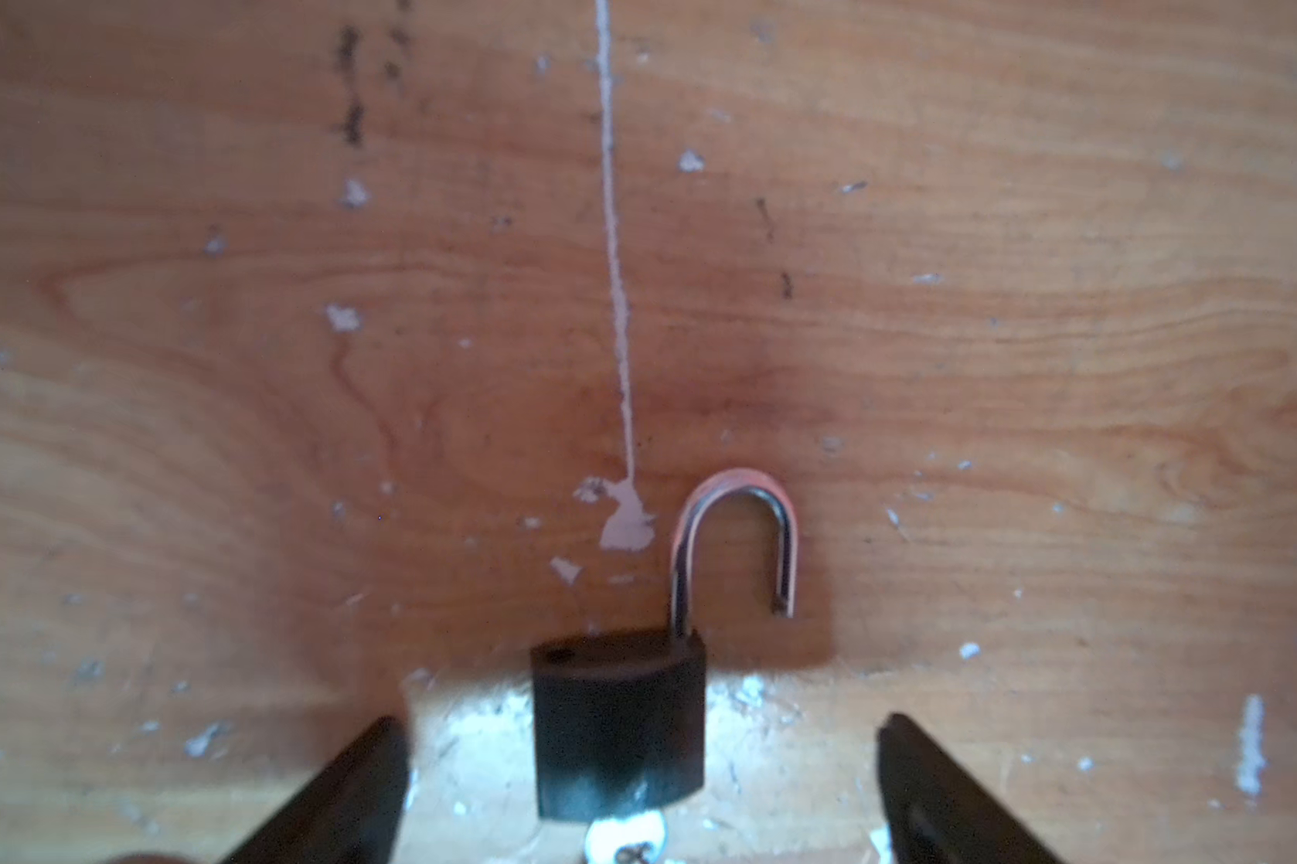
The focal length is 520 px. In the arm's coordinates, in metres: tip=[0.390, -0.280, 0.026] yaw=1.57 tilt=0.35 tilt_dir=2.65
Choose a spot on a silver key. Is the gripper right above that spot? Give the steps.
Silver key: pixel (626, 839)
Going straight down, the gripper lands at: (633, 746)
Offset right in the picture ≈ 0.000 m
Offset up in the picture ≈ -0.028 m
Picture right, in the arm's axes = (cos(yaw), sin(yaw)) = (cos(1.57), sin(1.57)) = (0.001, 1.000)
Picture up, in the arm's axes = (-sin(yaw), cos(yaw)) = (-1.000, 0.001)
Move = offset right × picture right + offset up × picture up = 0.000 × (0.001, 1.000) + (-0.028) × (-1.000, 0.001) = (0.028, 0.000) m
Target = tip + move = (0.390, -0.280) + (0.028, 0.000) = (0.418, -0.280) m
Distance to move = √(0.028² + 0.000²) = 0.028 m
Lined up (within 0.02 m)? 0.028 ≥ 0.02, so no
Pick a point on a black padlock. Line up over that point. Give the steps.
Black padlock: pixel (618, 723)
Going straight down, the gripper lands at: (633, 746)
Offset right in the picture ≈ -0.003 m
Offset up in the picture ≈ 0.006 m
Picture right, in the arm's axes = (cos(yaw), sin(yaw)) = (cos(1.57), sin(1.57)) = (0.001, 1.000)
Picture up, in the arm's axes = (-sin(yaw), cos(yaw)) = (-1.000, 0.001)
Move = offset right × picture right + offset up × picture up = -0.003 × (0.001, 1.000) + 0.006 × (-1.000, 0.001) = (-0.006, -0.003) m
Target = tip + move = (0.390, -0.280) + (-0.006, -0.003) = (0.384, -0.283) m
Distance to move = √((-0.006)² + (-0.003)²) = 0.007 m
Already lined up (within 0.02 m)? 0.007 < 0.02, so yes
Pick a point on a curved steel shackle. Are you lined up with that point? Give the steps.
Curved steel shackle: pixel (737, 481)
Going straight down, the gripper lands at: (633, 746)
Offset right in the picture ≈ 0.022 m
Offset up in the picture ≈ 0.043 m
Picture right, in the arm's axes = (cos(yaw), sin(yaw)) = (cos(1.57), sin(1.57)) = (0.001, 1.000)
Picture up, in the arm's axes = (-sin(yaw), cos(yaw)) = (-1.000, 0.001)
Move = offset right × picture right + offset up × picture up = 0.022 × (0.001, 1.000) + 0.043 × (-1.000, 0.001) = (-0.043, 0.022) m
Target = tip + move = (0.390, -0.280) + (-0.043, 0.022) = (0.347, -0.258) m
Distance to move = √((-0.043)² + 0.022²) = 0.048 m
Lined up (within 0.02 m)? 0.048 ≥ 0.02, so no
